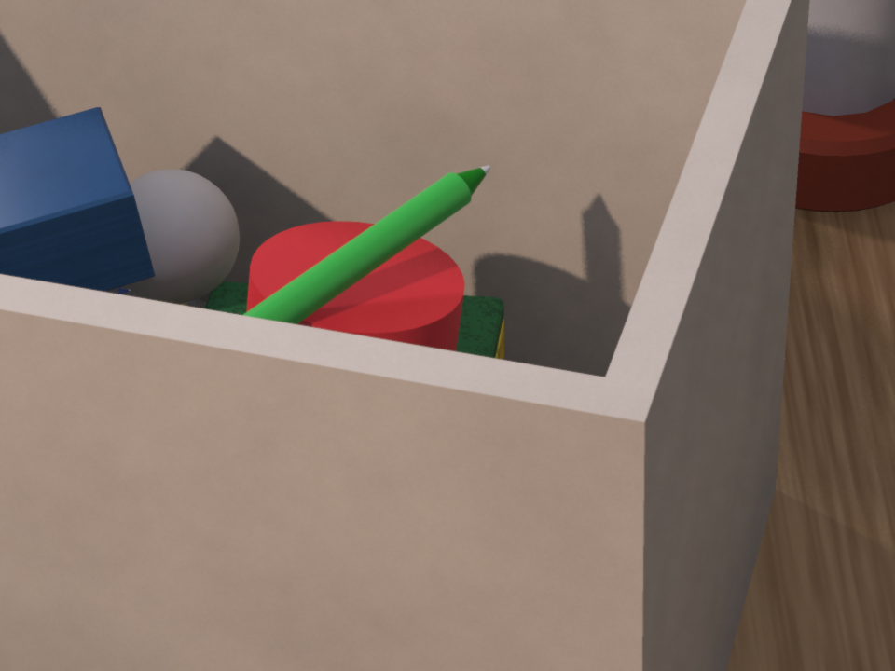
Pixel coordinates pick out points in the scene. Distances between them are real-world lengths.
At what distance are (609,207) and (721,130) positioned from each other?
0.454 feet

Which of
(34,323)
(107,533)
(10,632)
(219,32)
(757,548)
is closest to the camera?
(34,323)

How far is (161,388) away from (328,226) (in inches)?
5.72

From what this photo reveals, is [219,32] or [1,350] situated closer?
[1,350]

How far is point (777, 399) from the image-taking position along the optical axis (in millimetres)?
685

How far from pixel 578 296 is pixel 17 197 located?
0.604 ft

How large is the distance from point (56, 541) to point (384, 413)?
0.115 metres

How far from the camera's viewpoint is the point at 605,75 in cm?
62.0

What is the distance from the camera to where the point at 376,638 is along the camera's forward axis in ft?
1.700

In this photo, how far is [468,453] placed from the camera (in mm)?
464

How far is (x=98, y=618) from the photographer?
54.9 cm

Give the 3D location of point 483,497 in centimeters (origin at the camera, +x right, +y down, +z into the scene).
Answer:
(0.8, 3.6, 47.2)

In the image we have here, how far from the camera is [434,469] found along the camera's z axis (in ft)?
1.544

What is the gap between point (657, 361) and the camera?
455 millimetres

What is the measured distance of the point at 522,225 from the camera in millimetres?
668

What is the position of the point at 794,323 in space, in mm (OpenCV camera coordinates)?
(130, -4, 791)

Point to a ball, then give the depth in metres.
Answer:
(185, 235), 0.648 metres

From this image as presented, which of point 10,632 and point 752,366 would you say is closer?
point 10,632
